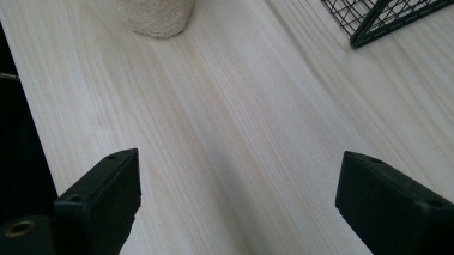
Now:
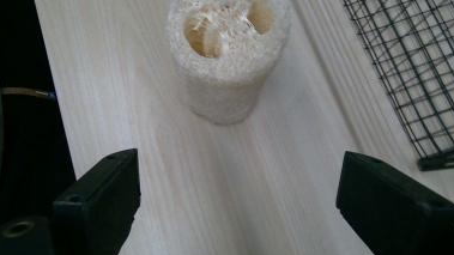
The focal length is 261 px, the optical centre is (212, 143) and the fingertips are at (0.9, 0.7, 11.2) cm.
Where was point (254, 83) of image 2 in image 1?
out of view
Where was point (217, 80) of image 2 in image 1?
out of view
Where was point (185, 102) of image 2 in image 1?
[126, 23]
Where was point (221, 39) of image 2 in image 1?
out of view
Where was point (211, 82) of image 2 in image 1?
out of view
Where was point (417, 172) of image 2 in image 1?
[352, 53]
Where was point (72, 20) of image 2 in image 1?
out of view
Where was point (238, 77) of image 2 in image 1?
out of view
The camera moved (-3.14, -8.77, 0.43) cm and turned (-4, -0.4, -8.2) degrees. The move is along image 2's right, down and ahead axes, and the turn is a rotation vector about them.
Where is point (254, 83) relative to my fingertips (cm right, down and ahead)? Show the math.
Same point in image 1: out of view, so can't triangulate
Estimated depth ≈ 13.7 cm
Right of the camera = (x − centre x) × depth ÷ focal length = (254 − 212) × 13.7 ÷ 261 = 2.2 cm
Down from the camera = (y − centre y) × depth ÷ focal length = (83 − 143) × 13.7 ÷ 261 = -3.1 cm
Offset = (right, down, depth) − fingertips = (2.2, -3.1, 13.7) − (0.9, 0.7, 11.2) = (1.3, -3.8, 2.5) cm
Would the fingertips close on that exact spot? no
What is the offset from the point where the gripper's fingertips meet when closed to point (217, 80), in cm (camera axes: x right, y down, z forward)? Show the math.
Same point in image 1: out of view, so can't triangulate
Estimated depth ≈ 12.8 cm
Right of the camera = (x − centre x) × depth ÷ focal length = (217 − 212) × 12.8 ÷ 261 = 0.2 cm
Down from the camera = (y − centre y) × depth ÷ focal length = (80 − 143) × 12.8 ÷ 261 = -3.1 cm
Offset = (right, down, depth) − fingertips = (0.2, -3.1, 12.8) − (0.9, 0.7, 11.2) = (-0.7, -3.8, 1.6) cm
Would the fingertips close on that exact spot? no
